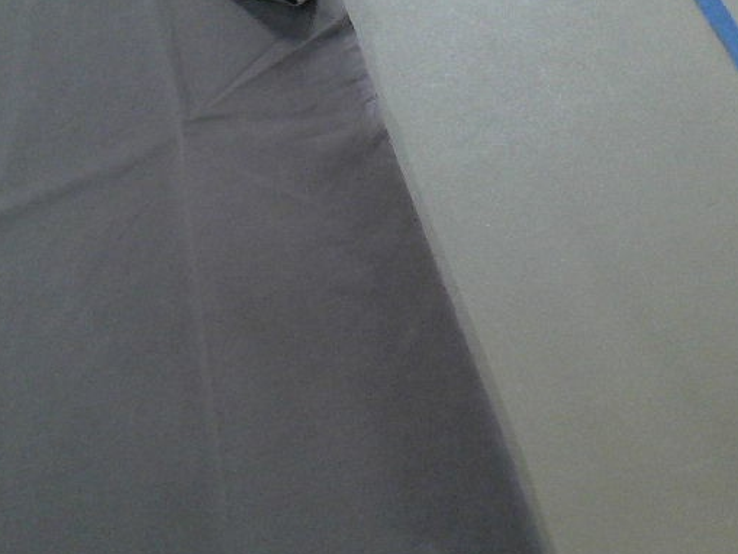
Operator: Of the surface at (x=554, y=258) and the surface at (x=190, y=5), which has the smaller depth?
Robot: surface at (x=554, y=258)
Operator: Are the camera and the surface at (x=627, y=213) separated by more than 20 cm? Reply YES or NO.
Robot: YES
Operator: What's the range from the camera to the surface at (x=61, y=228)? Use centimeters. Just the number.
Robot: 37.2
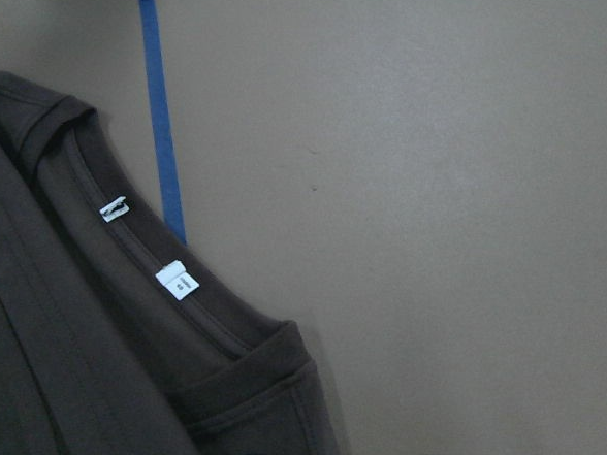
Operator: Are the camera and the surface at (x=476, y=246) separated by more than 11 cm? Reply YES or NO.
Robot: YES
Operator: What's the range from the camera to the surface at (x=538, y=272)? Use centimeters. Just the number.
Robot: 22.0
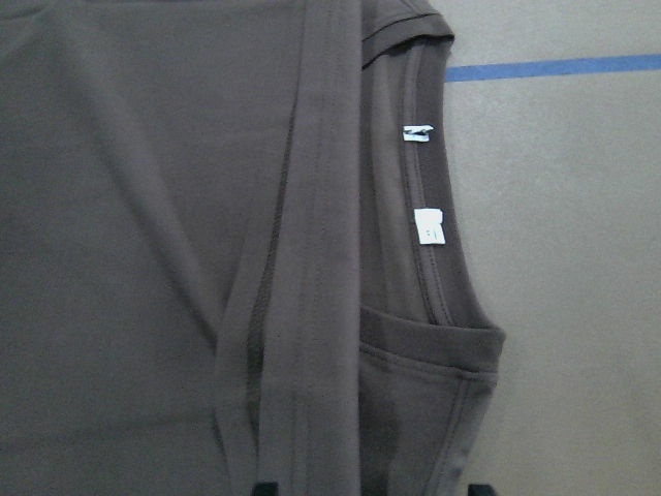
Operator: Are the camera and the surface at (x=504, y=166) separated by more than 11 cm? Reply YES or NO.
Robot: YES
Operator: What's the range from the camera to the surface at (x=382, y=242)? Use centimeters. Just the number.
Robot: 23.4
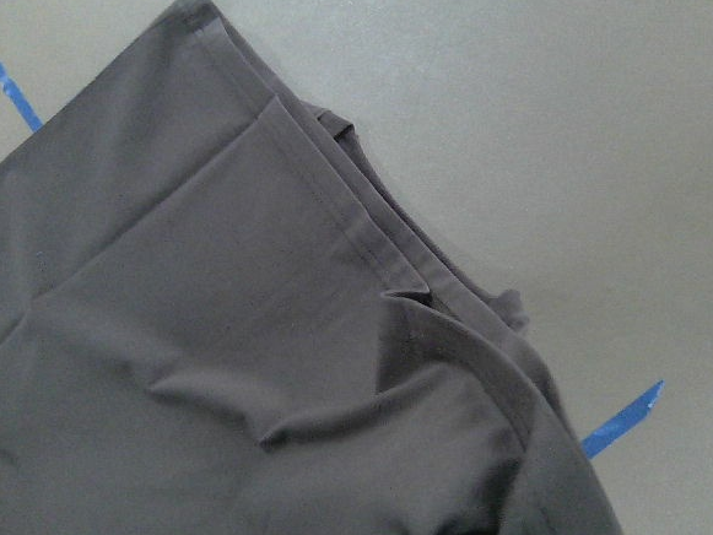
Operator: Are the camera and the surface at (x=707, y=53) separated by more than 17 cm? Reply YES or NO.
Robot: YES
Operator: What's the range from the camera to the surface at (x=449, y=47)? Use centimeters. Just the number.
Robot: 35.3
